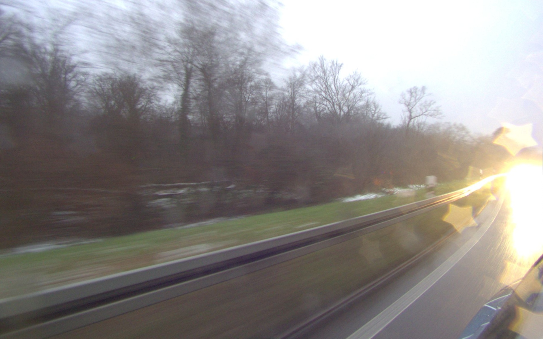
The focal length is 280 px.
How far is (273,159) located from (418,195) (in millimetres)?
6233

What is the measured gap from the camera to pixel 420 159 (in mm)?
32583

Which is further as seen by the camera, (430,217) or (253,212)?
(253,212)

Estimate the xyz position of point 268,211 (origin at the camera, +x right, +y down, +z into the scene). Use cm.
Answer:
(4, 178, 1150)

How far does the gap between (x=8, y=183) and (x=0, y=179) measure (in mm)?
401

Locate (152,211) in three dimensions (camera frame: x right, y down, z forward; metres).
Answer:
(-3.61, 1.35, 8.77)

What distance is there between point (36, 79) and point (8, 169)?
7.87 ft

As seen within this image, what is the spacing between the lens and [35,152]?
27.6 feet

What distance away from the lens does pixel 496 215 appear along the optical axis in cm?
867

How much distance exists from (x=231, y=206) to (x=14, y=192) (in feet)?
24.3

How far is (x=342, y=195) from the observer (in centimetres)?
1659

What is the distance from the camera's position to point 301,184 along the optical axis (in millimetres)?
14517

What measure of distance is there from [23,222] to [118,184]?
2.89 meters

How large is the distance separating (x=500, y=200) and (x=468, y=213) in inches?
226

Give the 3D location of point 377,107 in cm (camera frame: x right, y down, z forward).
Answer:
(2818, -1444, 7199)

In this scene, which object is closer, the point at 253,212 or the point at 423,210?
the point at 423,210

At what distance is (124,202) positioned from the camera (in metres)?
9.24

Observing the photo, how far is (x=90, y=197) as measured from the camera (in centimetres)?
784

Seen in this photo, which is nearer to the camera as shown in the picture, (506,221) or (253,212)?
(506,221)

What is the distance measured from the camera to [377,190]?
20230 millimetres

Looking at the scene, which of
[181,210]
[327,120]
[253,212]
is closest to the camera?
[181,210]

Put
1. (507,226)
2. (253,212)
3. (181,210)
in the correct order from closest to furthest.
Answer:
(507,226)
(181,210)
(253,212)

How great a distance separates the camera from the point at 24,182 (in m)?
8.03
